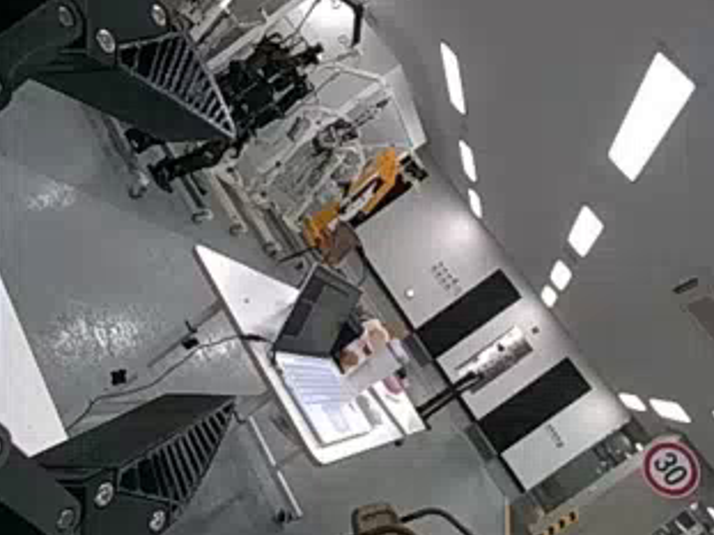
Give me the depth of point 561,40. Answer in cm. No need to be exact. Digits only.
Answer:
317
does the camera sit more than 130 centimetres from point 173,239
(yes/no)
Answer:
Yes
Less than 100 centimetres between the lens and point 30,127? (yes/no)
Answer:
No
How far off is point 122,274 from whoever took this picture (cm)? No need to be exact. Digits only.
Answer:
237
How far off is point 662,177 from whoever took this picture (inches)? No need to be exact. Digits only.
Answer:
124
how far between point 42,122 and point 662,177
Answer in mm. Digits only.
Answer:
3639
